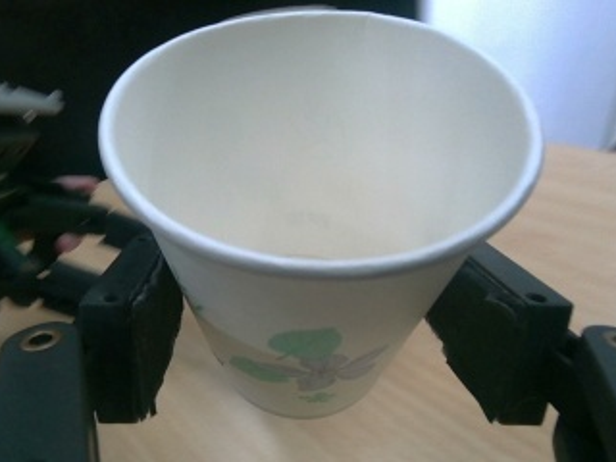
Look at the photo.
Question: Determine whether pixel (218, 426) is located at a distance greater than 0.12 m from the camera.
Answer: yes

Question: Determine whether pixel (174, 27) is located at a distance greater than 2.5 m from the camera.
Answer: no

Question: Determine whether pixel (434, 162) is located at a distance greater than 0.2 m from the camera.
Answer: no

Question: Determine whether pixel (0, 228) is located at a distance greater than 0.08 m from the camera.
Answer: yes

